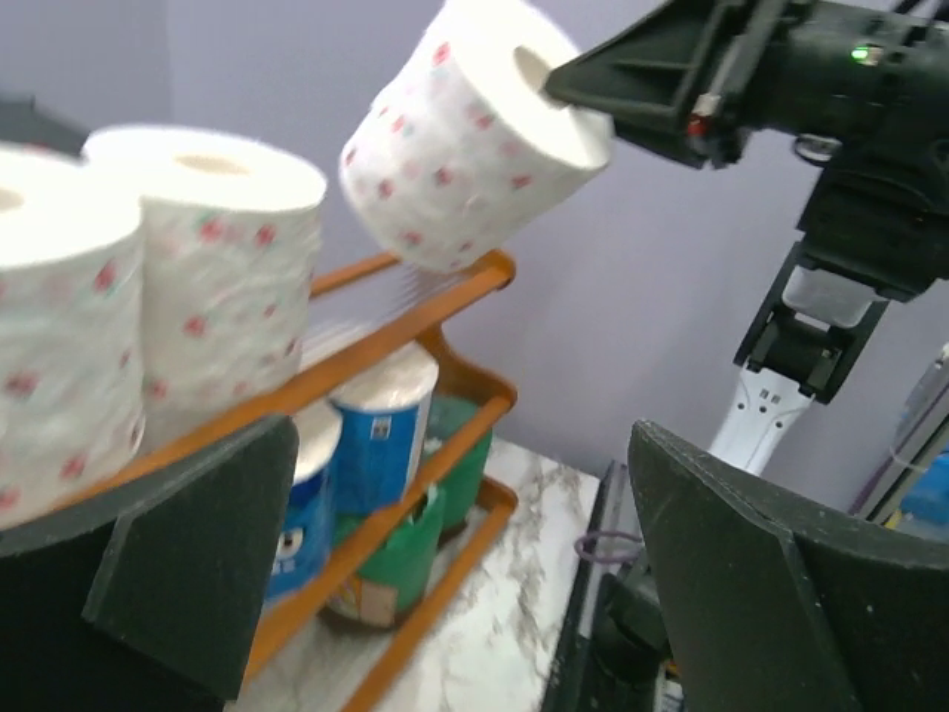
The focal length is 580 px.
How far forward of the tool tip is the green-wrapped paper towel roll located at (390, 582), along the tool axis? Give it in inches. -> around 3.4 in
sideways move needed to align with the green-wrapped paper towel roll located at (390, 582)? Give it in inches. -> left: 2.6 in
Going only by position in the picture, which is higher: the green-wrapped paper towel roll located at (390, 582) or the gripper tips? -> the gripper tips
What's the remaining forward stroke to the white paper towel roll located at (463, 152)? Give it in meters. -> around 0.178 m
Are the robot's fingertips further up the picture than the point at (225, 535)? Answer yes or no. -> yes
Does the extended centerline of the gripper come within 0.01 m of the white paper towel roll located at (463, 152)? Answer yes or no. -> no
